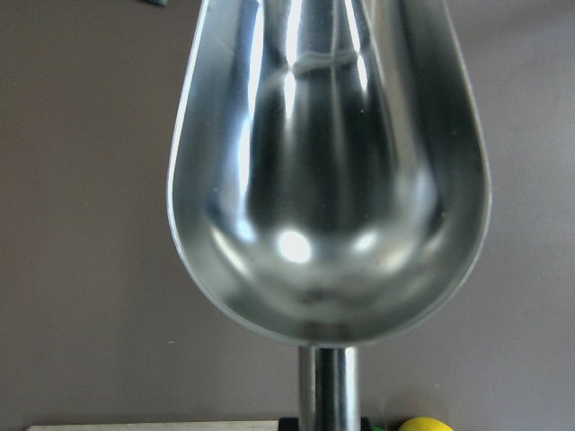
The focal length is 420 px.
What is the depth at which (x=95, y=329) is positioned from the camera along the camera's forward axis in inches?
15.33

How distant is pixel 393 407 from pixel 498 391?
135mm

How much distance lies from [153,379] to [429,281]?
364 millimetres

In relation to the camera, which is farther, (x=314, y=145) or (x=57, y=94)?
(x=57, y=94)

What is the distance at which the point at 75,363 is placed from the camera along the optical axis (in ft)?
1.292

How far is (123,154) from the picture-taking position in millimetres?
356

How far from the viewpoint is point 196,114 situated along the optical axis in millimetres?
130

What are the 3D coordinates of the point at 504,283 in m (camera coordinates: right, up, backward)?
(0.240, -0.077, -0.462)

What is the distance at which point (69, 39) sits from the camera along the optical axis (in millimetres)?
328

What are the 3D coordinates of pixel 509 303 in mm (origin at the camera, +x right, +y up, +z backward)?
(251, -102, -470)

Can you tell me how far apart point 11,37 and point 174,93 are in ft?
0.419

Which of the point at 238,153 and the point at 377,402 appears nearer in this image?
the point at 238,153

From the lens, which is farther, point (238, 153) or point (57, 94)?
point (57, 94)

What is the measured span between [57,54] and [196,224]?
0.943 feet

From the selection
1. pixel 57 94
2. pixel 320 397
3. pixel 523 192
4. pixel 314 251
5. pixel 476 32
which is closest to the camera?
pixel 320 397

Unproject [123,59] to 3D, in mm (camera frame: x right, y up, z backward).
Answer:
(-135, 126, -338)

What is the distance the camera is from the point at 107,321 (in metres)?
0.389

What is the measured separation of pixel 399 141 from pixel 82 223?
315 mm

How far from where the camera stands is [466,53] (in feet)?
1.274

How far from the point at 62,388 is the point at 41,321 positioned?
0.239 feet

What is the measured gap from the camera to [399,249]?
0.428 ft

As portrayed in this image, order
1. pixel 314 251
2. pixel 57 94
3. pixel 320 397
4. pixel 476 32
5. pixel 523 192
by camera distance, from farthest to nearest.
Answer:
pixel 523 192 → pixel 476 32 → pixel 57 94 → pixel 314 251 → pixel 320 397

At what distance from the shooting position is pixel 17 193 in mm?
348
